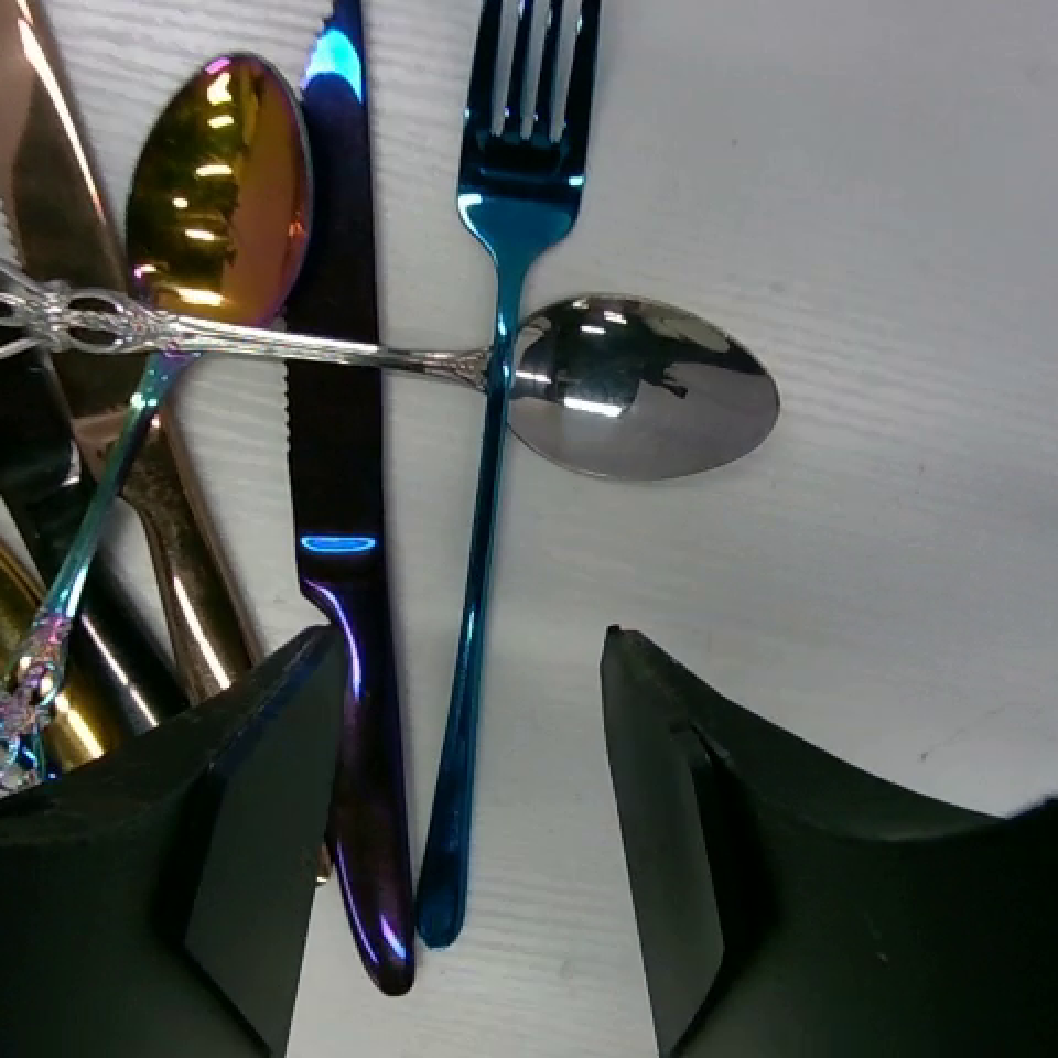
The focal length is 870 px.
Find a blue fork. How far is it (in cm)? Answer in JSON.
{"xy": [523, 177], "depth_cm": 16.3}
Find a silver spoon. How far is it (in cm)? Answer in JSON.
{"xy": [635, 391], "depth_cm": 16.3}
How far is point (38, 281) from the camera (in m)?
0.166
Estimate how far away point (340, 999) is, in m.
0.209
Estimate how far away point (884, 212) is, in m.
0.166
